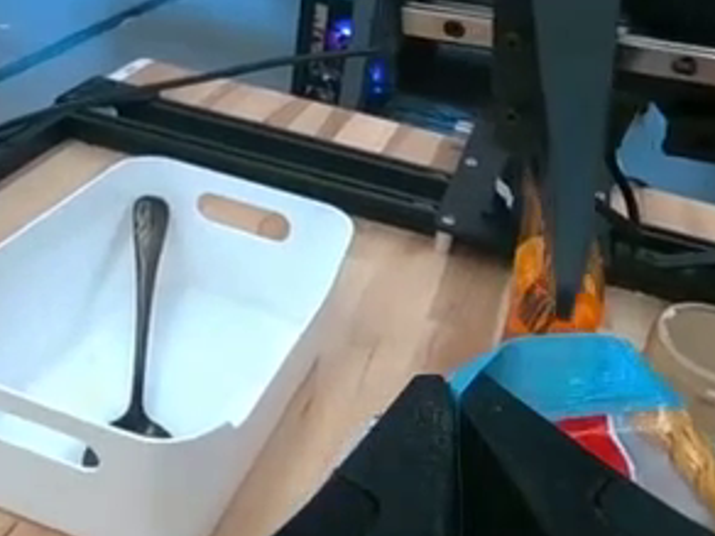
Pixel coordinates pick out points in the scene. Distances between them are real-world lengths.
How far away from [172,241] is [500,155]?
0.295 metres

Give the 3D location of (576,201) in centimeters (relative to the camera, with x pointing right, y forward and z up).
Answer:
(4.5, 16.2, 1.4)

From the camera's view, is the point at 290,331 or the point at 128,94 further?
the point at 128,94

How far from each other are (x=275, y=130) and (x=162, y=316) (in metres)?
0.258

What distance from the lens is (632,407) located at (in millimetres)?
133

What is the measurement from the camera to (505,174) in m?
0.579

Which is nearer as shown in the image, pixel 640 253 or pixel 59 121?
pixel 640 253

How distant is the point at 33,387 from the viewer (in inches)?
15.48

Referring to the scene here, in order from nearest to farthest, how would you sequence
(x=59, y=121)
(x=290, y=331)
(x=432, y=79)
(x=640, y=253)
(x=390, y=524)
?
(x=390, y=524), (x=432, y=79), (x=290, y=331), (x=640, y=253), (x=59, y=121)

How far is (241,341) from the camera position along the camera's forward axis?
1.482 feet

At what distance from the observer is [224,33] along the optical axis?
3.359 m

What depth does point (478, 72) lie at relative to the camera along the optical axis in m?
0.227

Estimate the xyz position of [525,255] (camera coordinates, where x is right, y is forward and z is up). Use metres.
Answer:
(0.097, 0.457, 0.007)

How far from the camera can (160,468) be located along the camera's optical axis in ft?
0.953

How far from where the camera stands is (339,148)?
2.170 feet

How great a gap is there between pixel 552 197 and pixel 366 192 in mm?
435

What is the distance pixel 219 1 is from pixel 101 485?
373.0 cm

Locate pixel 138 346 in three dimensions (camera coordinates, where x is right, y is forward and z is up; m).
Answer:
(-0.109, 0.400, -0.039)

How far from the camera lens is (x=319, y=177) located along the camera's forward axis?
623 mm

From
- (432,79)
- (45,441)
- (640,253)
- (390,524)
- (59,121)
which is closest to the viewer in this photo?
(390,524)

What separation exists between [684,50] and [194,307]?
33.8 cm

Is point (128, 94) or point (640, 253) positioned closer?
point (640, 253)

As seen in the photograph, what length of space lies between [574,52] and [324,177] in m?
0.454
